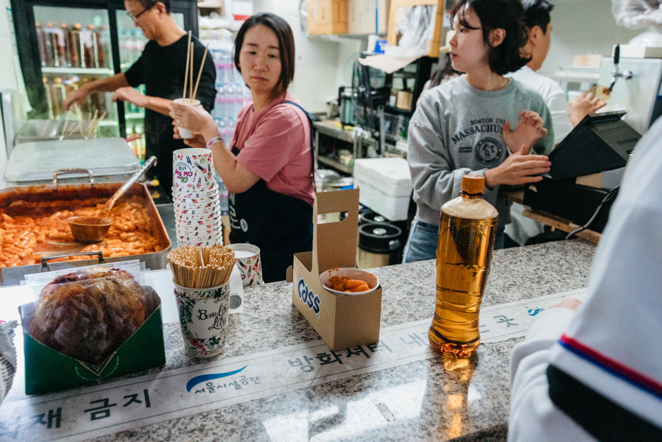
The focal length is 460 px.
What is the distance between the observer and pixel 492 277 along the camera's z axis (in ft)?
4.35

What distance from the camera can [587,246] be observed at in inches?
62.5

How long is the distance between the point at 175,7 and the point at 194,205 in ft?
10.6

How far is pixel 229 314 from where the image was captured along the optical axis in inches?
42.5

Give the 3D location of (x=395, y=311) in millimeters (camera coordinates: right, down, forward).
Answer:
(158, 221, 1131)

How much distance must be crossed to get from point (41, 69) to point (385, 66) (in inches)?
110

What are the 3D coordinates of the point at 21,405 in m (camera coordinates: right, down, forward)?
(-0.51, 0.30, 0.76)

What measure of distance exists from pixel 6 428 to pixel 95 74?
4088 millimetres

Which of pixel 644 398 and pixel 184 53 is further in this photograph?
pixel 184 53

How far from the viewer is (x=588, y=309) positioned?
1.37 feet

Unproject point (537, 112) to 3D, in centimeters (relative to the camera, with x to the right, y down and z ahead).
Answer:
(79, -41, 176)

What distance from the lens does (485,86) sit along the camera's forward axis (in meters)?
1.72

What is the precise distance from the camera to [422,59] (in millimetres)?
3672

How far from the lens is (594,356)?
0.42 m

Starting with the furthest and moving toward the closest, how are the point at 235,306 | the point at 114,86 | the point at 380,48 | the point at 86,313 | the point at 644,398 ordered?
the point at 380,48 > the point at 114,86 > the point at 235,306 > the point at 86,313 > the point at 644,398

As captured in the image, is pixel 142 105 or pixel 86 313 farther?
pixel 142 105

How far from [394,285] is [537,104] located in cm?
102

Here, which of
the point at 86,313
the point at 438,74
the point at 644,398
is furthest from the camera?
the point at 438,74

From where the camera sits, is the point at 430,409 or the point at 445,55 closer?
the point at 430,409

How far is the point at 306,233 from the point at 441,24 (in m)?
2.34

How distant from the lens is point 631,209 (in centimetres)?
39

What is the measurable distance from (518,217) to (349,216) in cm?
193

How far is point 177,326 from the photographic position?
103 cm
